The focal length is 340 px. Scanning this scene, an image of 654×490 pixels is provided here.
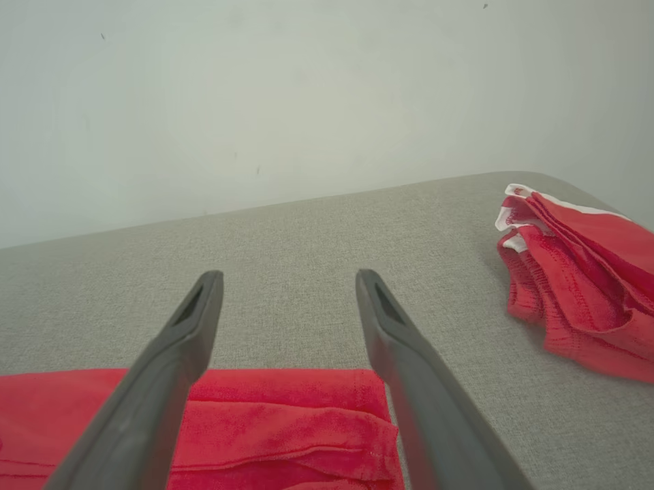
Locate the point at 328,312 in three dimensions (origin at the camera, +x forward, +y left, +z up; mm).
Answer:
(265, -1, -53)

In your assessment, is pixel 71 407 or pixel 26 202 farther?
pixel 26 202

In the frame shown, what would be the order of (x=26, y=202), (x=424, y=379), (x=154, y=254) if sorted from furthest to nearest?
(x=26, y=202) > (x=154, y=254) > (x=424, y=379)

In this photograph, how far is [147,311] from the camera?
0.281m

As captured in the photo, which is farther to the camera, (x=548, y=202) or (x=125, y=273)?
(x=125, y=273)

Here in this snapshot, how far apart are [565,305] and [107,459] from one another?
0.239 m

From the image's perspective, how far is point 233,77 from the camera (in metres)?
0.505

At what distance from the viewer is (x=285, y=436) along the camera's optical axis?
175 mm

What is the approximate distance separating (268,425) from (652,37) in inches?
30.22

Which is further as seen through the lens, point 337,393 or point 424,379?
point 337,393

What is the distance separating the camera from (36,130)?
1.673ft

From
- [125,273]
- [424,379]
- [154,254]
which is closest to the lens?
[424,379]

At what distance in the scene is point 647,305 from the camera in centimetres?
19.5

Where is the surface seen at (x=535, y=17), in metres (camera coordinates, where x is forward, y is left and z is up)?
(0.504, -0.309, 0.337)

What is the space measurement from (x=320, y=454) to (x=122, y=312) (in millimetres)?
215

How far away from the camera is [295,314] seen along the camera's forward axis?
26.5 cm

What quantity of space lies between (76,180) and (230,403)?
57.8 centimetres

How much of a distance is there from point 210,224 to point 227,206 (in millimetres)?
212

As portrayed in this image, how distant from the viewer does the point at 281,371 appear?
21.7 centimetres

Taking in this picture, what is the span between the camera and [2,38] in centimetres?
43.8

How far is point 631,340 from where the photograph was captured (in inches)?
7.40

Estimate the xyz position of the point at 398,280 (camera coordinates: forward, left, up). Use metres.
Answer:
(0.288, -0.060, -0.030)

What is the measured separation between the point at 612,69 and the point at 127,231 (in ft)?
2.568
